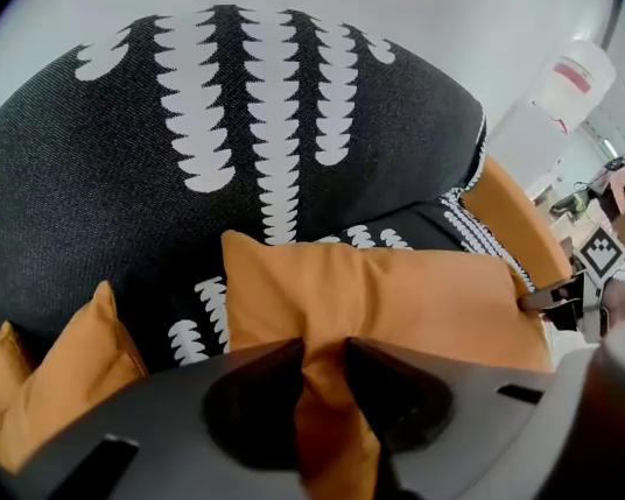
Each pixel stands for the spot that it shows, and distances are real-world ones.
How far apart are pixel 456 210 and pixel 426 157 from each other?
25.2 cm

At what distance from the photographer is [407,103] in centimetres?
17.7

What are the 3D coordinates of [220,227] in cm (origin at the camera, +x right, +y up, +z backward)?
(-10.0, 2.5, -18.1)

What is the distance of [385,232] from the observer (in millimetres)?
321

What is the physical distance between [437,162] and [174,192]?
43.6 centimetres

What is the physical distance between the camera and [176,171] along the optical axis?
12.0cm

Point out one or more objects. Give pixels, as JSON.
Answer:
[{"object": "orange cushion", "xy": [322, 360]}]

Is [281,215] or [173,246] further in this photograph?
[281,215]

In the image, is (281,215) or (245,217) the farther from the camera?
(281,215)

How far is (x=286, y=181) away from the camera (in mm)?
183

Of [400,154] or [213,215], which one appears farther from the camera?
[400,154]

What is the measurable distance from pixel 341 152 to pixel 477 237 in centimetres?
43.9

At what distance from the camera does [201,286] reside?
0.775 ft

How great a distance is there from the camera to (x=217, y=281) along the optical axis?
0.242 meters

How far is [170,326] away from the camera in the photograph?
0.649 feet

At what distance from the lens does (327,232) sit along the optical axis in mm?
290

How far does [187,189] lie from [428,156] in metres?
0.374

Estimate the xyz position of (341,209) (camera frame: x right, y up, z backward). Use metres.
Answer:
(0.043, 0.063, -0.263)
